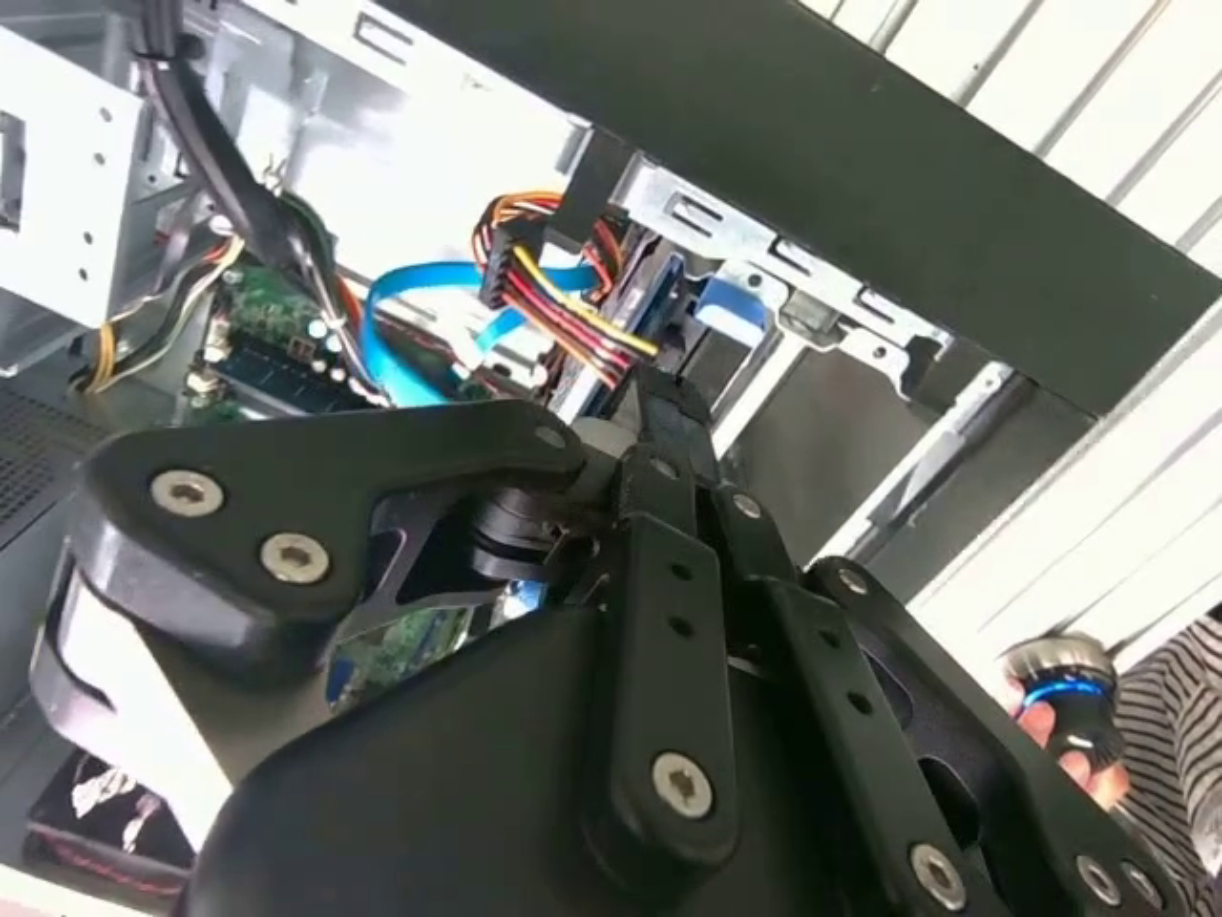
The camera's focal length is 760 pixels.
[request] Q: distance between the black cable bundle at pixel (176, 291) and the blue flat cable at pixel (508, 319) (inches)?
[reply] About 6.8 in
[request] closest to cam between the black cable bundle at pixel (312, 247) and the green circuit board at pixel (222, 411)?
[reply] The black cable bundle
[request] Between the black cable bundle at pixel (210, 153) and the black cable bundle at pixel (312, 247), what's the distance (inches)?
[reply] About 2.6 in
